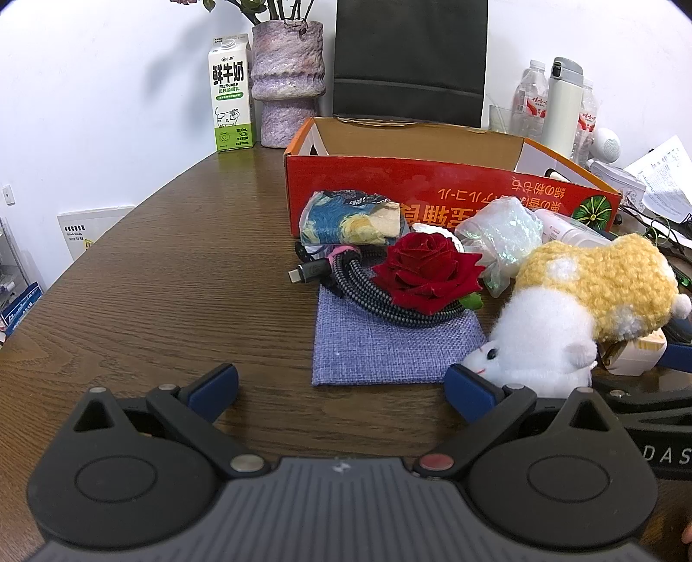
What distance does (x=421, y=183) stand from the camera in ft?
0.75

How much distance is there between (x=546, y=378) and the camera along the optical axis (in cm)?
10.4

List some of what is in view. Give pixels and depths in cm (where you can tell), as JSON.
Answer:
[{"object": "coiled cable", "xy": [368, 285]}, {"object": "red cardboard box", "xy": [433, 190], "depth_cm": 23.1}, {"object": "worktop", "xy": [164, 277], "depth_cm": 22.9}, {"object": "rose", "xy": [428, 273], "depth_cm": 16.5}]

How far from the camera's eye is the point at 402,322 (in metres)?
0.17

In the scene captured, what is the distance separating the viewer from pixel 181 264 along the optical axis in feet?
0.80

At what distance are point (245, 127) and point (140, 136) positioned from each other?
1.128 ft

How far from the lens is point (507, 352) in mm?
124

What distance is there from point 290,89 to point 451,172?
36.5 centimetres

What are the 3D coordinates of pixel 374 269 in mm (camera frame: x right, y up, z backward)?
(18, 10, -174)

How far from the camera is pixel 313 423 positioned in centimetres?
14.0

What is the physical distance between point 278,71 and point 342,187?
345 millimetres

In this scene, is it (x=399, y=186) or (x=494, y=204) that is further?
(x=399, y=186)

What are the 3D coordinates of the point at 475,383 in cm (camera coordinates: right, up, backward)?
(5.1, -3.6, -11.1)

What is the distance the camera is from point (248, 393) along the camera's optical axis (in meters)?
0.15

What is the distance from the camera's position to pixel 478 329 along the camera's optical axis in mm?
181

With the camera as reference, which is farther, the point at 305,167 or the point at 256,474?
the point at 305,167

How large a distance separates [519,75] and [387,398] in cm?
66.0

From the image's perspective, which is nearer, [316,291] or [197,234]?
[316,291]
